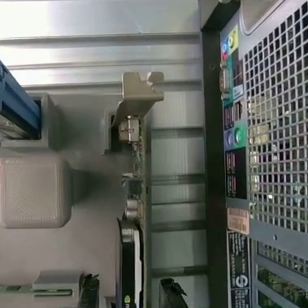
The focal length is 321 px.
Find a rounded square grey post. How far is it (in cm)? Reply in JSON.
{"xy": [32, 193], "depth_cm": 12.5}
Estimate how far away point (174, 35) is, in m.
0.269
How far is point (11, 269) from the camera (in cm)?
26.6
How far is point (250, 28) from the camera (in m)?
0.204
